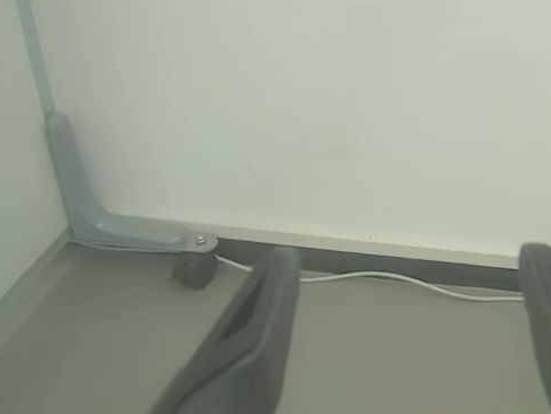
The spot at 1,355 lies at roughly 0.811 meters from the camera.
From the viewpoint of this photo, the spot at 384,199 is 0.830 meters away.
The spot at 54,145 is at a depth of 0.849 meters.
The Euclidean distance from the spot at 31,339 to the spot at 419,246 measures 0.558 meters.
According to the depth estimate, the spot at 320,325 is 0.811 meters from the camera.
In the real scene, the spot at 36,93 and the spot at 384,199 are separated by 0.485 meters, point to point.
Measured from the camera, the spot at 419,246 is 0.858 meters away.
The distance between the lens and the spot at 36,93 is 0.815 meters.
